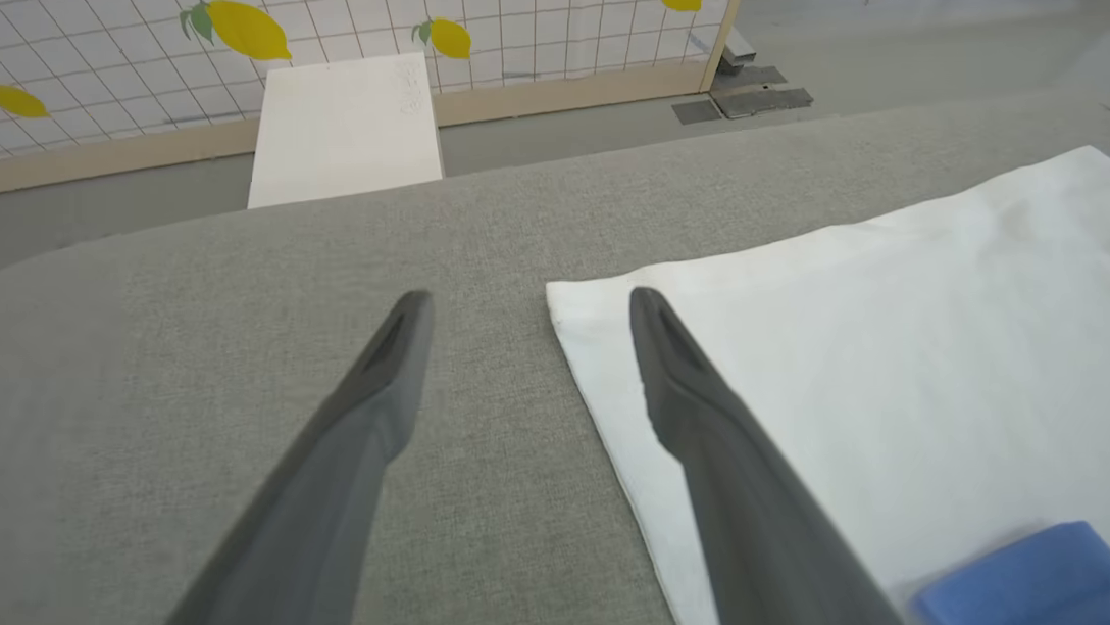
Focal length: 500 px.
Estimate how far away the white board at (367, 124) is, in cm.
62.0
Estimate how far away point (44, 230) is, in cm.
73.1
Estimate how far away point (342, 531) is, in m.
0.064
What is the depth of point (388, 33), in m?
0.669
